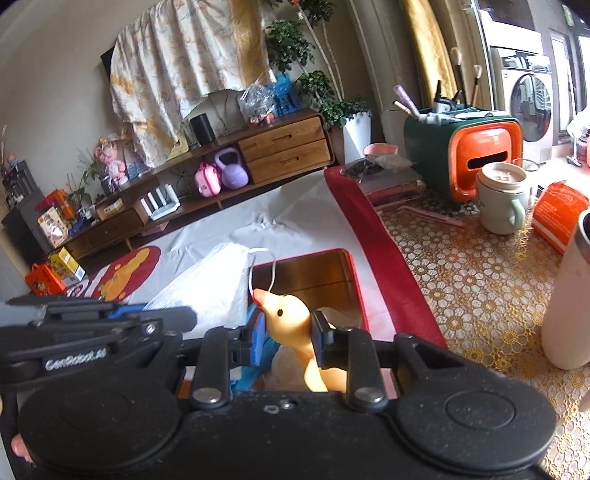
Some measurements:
distance from camera to point <86, 236>?
A) 87 centimeters B) 123 centimeters C) 174 centimeters
C
Pick the nearer of the yellow rubber duck at <291, 318> and point <197, 202>.
A) point <197, 202> B) the yellow rubber duck at <291, 318>
B
Of point <224, 239> and point <64, 175>, which is a longer way from the camera?
A) point <224, 239> B) point <64, 175>
B
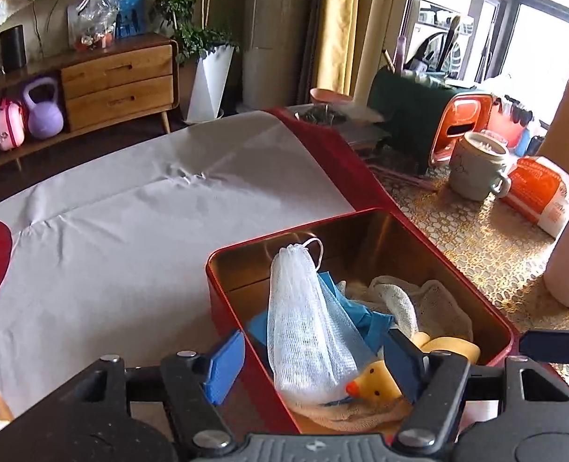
distance from camera to point <142, 330>?
A) 54 centimeters B) 27 centimeters
B
Pick the nearer of point <220, 315> and point <329, 375>.
A) point <329, 375> B) point <220, 315>
A
Of point <272, 406> and point <212, 335>, which is a longer way from the camera?
A) point <212, 335> B) point <272, 406>
A
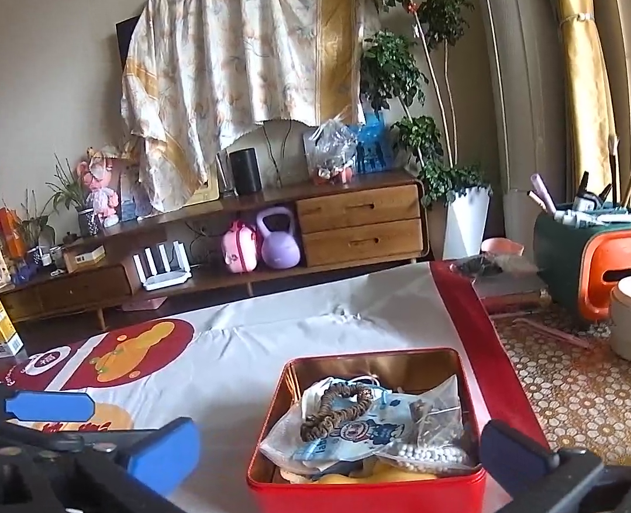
distance from camera to point <379, 491>?
A) 12 centimeters B) 26 centimeters C) 6 centimeters
B
Pick the nearer of point <612, 201> and point <68, 251>.
A) point <68, 251> B) point <612, 201>
B
Of point <273, 64> and point <586, 471>, which is a longer way from the camera?
A) point <586, 471> B) point <273, 64>
B
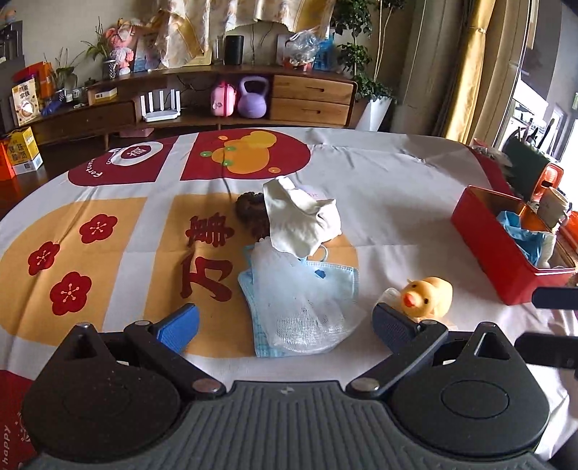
distance from camera to the crumpled white cloth at <300, 221>?
A) 25 centimeters B) 9 centimeters C) 12 centimeters D) 18 centimeters
A
Pick the nearer of the patterned tablecloth at <397, 203> and the blue face mask at <325, 278>.
A) the blue face mask B) the patterned tablecloth
A
Of the duck at <428, 297> and the wooden sideboard at <311, 98>, which is a longer way from the camera?
A) the duck B) the wooden sideboard
B
